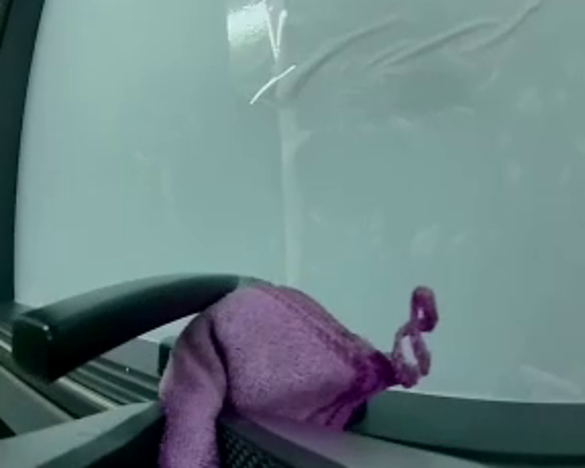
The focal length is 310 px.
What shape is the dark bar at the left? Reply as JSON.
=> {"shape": "curved"}
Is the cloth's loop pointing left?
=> No, the loop sticks out on the right side of the cloth.
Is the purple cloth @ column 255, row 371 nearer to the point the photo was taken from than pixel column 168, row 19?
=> yes
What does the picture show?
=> A purple cloth with a twisted loop is draped over a dark curved bar in front of a pale, shiny surface.
